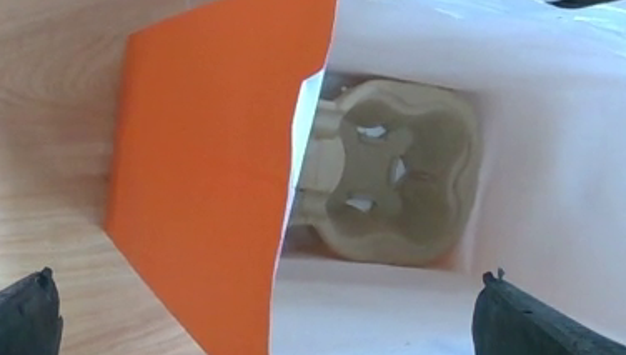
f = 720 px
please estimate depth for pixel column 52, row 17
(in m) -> Looks like 0.378 m.
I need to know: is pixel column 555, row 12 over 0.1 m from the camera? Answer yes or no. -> Yes
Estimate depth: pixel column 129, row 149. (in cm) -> Maybe 35.8 cm.
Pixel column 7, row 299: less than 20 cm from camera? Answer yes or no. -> Yes
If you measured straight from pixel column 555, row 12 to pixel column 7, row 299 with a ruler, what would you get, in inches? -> It comes to 6.5 in.
